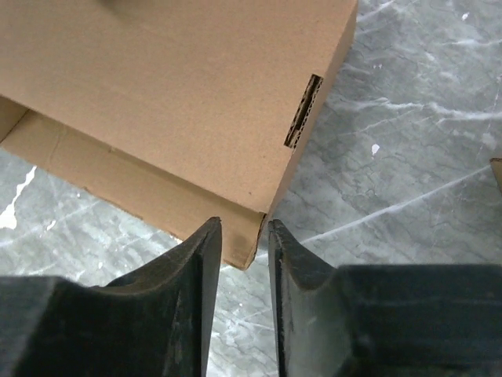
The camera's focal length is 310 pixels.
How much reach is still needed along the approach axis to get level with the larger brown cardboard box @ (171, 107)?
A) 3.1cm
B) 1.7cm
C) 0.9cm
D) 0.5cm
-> A
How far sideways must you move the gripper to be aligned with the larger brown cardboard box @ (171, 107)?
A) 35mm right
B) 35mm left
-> B
